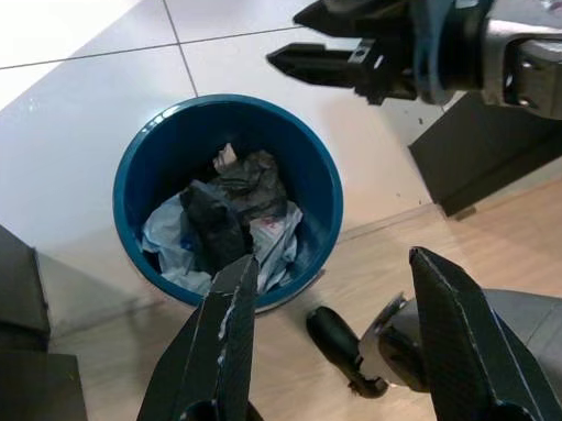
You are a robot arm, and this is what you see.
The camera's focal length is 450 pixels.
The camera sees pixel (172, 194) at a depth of 27.8 in.
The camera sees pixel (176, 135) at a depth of 24.4 in.
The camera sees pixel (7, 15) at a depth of 34.5 in.
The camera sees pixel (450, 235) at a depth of 35.6 in.
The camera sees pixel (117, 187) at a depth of 21.5 in.
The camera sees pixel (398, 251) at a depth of 34.3 in.
